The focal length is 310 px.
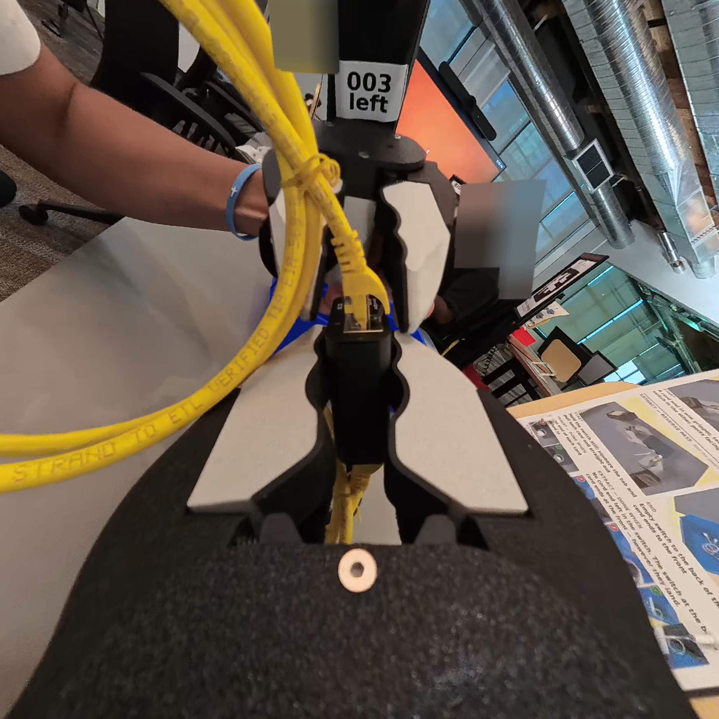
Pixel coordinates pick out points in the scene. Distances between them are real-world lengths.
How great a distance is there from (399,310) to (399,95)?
14.2 centimetres

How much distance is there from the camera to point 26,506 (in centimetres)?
18.9

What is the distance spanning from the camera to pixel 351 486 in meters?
0.129

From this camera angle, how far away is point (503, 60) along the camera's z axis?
3816 millimetres

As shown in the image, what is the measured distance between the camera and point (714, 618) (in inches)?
10.76

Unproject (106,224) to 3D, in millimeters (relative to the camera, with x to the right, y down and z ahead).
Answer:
(-1118, -600, 1358)

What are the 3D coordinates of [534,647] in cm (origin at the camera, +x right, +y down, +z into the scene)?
(2.4, 3.9, 4.2)

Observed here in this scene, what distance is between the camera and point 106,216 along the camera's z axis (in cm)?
119.4

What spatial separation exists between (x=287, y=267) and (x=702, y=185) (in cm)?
545.7

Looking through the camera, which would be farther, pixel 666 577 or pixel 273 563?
pixel 666 577

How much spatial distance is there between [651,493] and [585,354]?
253.9cm

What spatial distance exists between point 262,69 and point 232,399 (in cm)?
7.9

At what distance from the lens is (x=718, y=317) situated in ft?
13.163

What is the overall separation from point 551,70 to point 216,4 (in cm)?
533.6

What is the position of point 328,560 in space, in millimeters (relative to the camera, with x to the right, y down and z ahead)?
(-5, 33, 50)

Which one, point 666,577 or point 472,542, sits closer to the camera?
point 472,542

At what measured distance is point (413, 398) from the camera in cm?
9.0

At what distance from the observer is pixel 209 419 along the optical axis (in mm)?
81

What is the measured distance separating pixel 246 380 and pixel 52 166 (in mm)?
367

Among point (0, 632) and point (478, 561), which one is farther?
point (0, 632)

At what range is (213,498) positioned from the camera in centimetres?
6.3

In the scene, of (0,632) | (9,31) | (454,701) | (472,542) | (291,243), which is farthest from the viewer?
(9,31)

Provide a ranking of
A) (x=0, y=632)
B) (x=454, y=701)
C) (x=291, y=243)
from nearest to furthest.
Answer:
(x=454, y=701) < (x=291, y=243) < (x=0, y=632)
